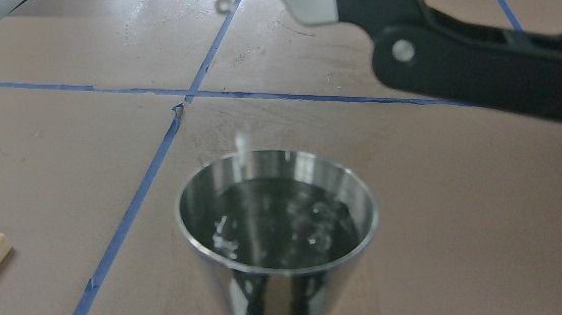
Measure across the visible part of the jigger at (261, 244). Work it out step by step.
Actual size ≈ 4.5 cm
Endpoints: (191, 244), (367, 244)
Apparent size = 367 − 191 = 176 px
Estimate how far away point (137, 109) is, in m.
0.550
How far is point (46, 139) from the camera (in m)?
0.519
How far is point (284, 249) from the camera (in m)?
0.153
